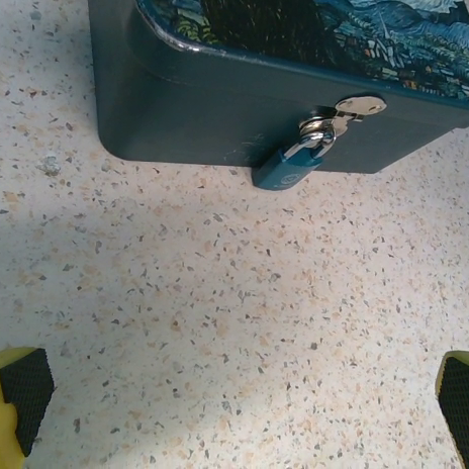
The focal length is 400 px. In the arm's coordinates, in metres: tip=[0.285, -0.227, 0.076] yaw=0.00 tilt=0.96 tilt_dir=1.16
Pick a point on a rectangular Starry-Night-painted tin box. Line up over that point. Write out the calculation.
Rectangular Starry-Night-painted tin box: pixel (211, 72)
Where the gripper would land: (156, 374)
Offset right in the picture ≈ -0.012 m (measured in the arm's xy plane; from this camera angle, the point appears right of the landing spot)
Offset up in the picture ≈ 0.082 m
Picture right, in the arm's axes = (cos(yaw), sin(yaw)) = (cos(0.00), sin(0.00)) = (1.000, 0.000)
Picture up, in the arm's axes = (-sin(yaw), cos(yaw)) = (0.000, 1.000)
Move = offset right · picture right + offset up · picture up = -0.012 · (1.000, 0.000) + 0.082 · (0.000, 1.000) = (-0.012, 0.082) m
Goal = tip + move = (0.285, -0.227) + (-0.012, 0.082) = (0.273, -0.145) m
Distance to move = √((-0.012)² + 0.082²) = 0.083 m
Already lined up (within 0.02 m)? 0.083 ≥ 0.02, so no
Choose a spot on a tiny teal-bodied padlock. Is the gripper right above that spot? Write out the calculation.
Tiny teal-bodied padlock: pixel (290, 165)
Where the gripper would land: (156, 374)
Offset right in the picture ≈ 0.046 m
Offset up in the picture ≈ 0.088 m
Picture right, in the arm's axes = (cos(yaw), sin(yaw)) = (cos(0.00), sin(0.00)) = (1.000, 0.000)
Picture up, in the arm's axes = (-sin(yaw), cos(yaw)) = (0.000, 1.000)
Move = offset right · picture right + offset up · picture up = 0.046 · (1.000, 0.000) + 0.088 · (0.000, 1.000) = (0.046, 0.088) m
Goal = tip + move = (0.285, -0.227) + (0.046, 0.088) = (0.331, -0.139) m
Distance to move = √(0.046² + 0.088²) = 0.099 m
Lined up (within 0.02 m)? 0.099 ≥ 0.02, so no
